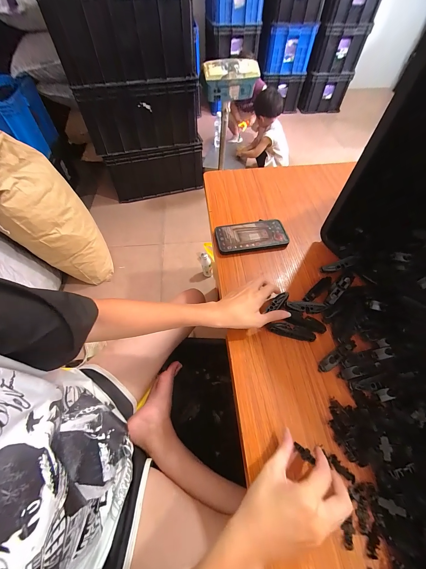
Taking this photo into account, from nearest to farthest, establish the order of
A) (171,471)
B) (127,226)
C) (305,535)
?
(305,535) < (171,471) < (127,226)

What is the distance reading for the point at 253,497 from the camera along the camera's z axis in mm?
246

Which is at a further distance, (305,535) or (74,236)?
(74,236)

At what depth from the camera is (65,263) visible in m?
1.058

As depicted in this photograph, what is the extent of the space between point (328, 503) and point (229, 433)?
0.463 meters

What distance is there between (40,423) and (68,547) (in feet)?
0.442

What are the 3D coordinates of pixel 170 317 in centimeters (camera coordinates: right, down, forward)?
(-6.7, 5.2, 35.7)

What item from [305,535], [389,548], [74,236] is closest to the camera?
[305,535]

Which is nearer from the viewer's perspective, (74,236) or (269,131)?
(74,236)

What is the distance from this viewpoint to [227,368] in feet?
2.476

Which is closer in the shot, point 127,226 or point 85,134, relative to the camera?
point 127,226

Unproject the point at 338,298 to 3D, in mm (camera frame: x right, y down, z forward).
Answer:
(236, 26, 426)

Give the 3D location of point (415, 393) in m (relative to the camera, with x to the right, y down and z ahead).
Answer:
(0.287, 0.153, 0.321)

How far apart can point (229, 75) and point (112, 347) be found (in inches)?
48.05

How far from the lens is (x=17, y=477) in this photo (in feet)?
0.719

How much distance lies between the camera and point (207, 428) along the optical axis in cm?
66.1

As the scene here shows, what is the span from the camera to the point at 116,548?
0.398 metres

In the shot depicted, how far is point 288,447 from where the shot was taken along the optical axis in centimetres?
28.7

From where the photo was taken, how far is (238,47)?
6.728 feet

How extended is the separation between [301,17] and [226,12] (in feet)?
1.859

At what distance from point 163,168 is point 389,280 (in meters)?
1.539

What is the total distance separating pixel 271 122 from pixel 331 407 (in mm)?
1692

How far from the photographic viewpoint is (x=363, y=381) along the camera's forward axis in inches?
13.71
